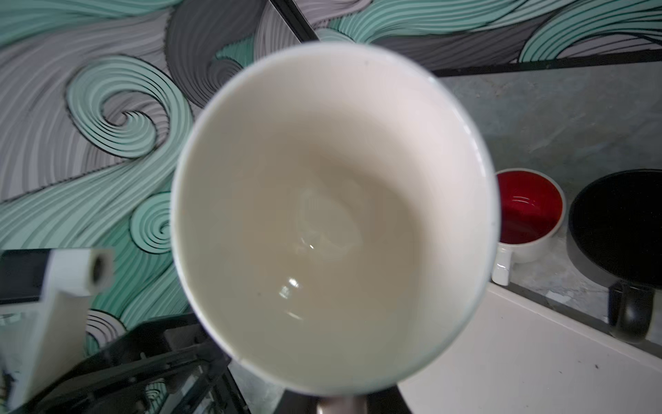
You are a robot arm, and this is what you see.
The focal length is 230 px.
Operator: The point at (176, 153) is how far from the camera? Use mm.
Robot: 491 mm
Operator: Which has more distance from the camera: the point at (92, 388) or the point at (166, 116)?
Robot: the point at (166, 116)
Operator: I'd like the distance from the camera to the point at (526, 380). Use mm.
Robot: 249 mm
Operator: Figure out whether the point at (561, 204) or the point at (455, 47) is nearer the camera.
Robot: the point at (561, 204)
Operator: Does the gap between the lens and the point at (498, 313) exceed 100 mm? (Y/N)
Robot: Y
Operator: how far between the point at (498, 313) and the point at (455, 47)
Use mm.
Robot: 442 mm
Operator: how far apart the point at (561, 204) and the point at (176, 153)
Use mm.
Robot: 631 mm
